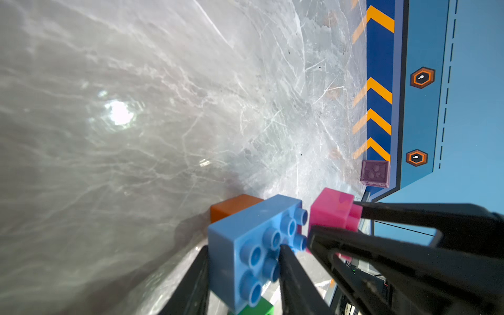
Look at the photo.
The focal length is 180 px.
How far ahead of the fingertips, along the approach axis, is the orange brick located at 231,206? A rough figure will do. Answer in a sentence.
Along the tool axis, the orange brick located at 231,206 sits beyond the tool tip by 1 in.
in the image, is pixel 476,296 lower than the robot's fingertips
Yes.
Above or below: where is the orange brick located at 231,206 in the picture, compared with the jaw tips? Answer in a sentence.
The orange brick located at 231,206 appears above the jaw tips in the picture.
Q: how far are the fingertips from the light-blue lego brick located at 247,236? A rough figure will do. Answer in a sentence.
The gap from the gripper tips to the light-blue lego brick located at 247,236 is around 1 in.
